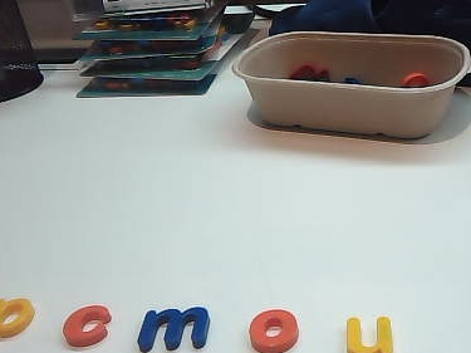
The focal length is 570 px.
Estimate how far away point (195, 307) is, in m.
0.30
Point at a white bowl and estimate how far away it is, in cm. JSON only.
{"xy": [376, 106], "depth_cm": 42.1}
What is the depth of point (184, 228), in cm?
36.6
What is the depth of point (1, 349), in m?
0.29
